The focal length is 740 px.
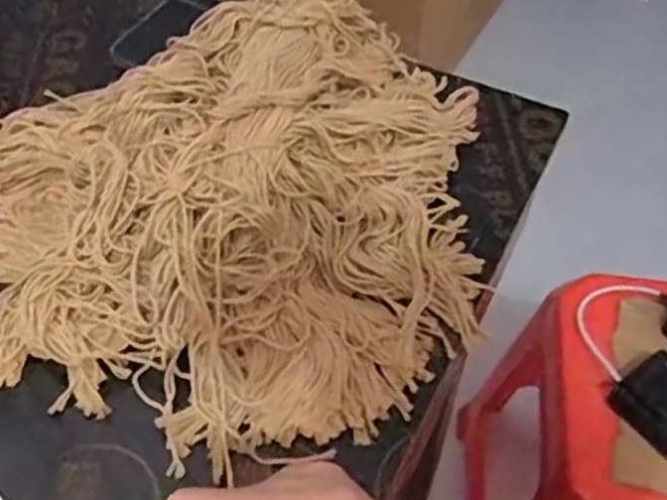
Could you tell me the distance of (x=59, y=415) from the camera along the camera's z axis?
0.372m

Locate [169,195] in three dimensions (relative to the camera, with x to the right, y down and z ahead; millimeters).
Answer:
(-83, -27, 368)

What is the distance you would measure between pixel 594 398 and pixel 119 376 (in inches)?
21.11

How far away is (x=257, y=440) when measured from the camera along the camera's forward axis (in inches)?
14.21

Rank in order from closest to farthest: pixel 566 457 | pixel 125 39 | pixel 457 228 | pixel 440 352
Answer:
pixel 440 352 < pixel 457 228 < pixel 125 39 < pixel 566 457

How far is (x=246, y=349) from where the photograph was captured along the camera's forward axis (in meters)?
0.370

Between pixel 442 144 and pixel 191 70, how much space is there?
6.17 inches

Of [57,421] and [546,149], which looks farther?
[546,149]

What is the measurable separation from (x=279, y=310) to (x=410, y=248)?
8.6cm

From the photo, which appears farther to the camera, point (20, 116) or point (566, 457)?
point (566, 457)

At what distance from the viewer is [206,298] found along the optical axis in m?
0.361

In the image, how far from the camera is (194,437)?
364mm

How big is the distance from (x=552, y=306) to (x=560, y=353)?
55 millimetres

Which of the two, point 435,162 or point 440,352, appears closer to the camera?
point 440,352

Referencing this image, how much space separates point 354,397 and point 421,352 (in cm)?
4.7

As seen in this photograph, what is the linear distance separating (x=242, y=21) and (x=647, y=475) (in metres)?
0.560

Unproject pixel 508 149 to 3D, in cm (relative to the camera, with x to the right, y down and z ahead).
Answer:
(11.3, -6.5, 48.1)

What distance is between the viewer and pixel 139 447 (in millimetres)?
363

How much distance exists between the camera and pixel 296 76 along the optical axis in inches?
16.72

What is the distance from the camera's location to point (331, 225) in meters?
0.399

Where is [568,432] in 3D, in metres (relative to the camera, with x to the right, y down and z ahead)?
(0.234, 0.182, 0.756)

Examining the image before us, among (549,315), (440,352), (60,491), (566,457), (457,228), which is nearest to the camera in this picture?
(60,491)

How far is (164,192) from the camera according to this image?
36.9cm
